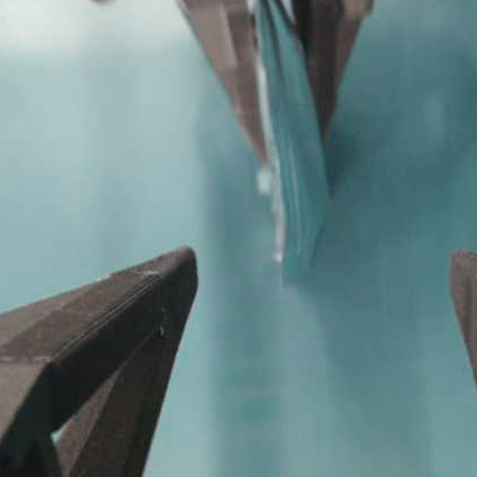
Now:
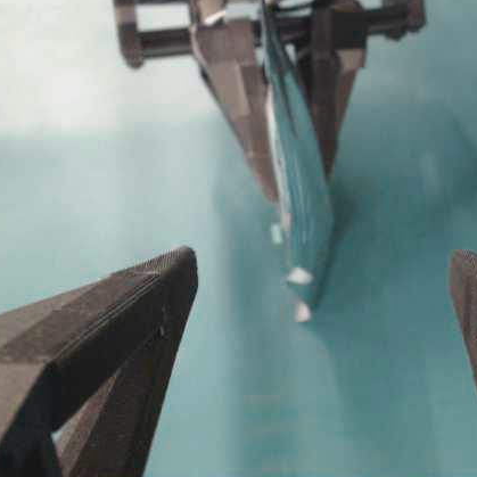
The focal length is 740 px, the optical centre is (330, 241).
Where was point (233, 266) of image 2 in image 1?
[216, 217]
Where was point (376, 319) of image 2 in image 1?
[369, 280]
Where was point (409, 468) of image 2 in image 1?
[397, 437]
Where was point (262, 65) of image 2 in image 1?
[252, 11]
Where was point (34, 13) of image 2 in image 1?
out of view
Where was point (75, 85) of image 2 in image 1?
[37, 0]
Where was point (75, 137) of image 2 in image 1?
[38, 62]
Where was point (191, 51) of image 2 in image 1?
out of view
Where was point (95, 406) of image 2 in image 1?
on the gripper
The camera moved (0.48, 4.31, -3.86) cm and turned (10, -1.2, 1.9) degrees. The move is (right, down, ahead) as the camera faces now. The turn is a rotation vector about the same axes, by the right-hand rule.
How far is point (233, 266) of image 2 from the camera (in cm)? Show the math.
Same point in image 1: (216, 217)
Lens distortion: small
Corrected for the turn = (216, 217) rotated by (-10, 1.2, -1.9) degrees = (232, 350)
Parallax in y = 350 − 266 = 84 px
Pixels from centre = 350 − 241 = 109 px
Depth = (focal length × move down − pixels from centre × move ahead) ÷ parallax = (740 × 4.31 − 109 × (-3.86)) ÷ 84 = (3189.4 − (-420.74)) ÷ 84 = 3610.14 ÷ 84 = 43.0 cm
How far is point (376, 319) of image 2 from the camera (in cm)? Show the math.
Same point in image 1: (369, 280)
Lens distortion: small
Corrected for the turn = (369, 280) rotated by (-10, 1.2, -1.9) degrees = (389, 411)
Parallax in y = 411 − 319 = 92 px
Pixels from centre = 411 − 241 = 170 px
Depth = (focal length × move down − pixels from centre × move ahead) ÷ parallax = (740 × 4.31 − 170 × (-3.86)) ÷ 92 = (3189.4 − (-656.2)) ÷ 92 = 3845.6 ÷ 92 = 41.8 cm
